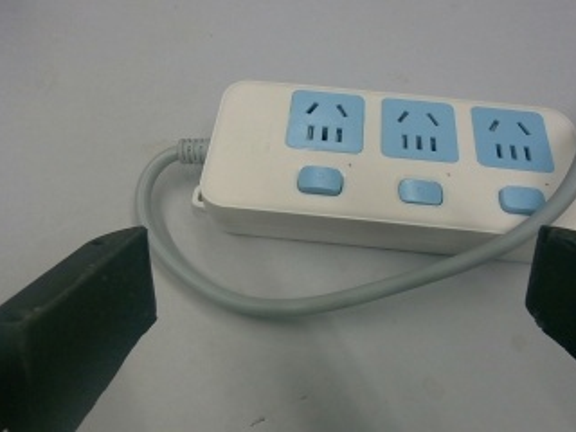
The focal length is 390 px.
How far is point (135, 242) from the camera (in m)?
0.084
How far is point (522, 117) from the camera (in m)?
0.178
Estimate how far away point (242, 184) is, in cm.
16.1
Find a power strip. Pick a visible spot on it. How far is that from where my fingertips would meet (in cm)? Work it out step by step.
Where the fingertips would meet: at (336, 245), depth ≈ 11.2 cm
Power strip: at (351, 166), depth ≈ 16.5 cm
Ahead = object depth - fingertip depth = 16.5 - 11.2 = 5.3 cm
Right of the fingertips ≈ 1.1 cm
Down from the fingertips ≈ -2.9 cm
Straight-line distance = sqrt(ahead^2 + right^2 + down^2) = sqrt(5.3^2 + 1.1^2 + (-2.9)^2) = 6.1 cm
